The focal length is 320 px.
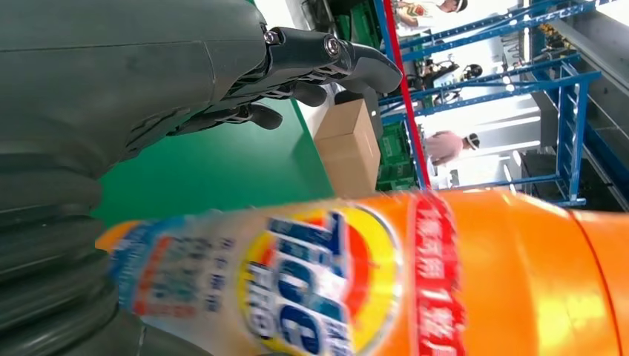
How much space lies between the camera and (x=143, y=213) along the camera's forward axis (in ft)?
1.209

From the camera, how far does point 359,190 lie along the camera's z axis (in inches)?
37.46
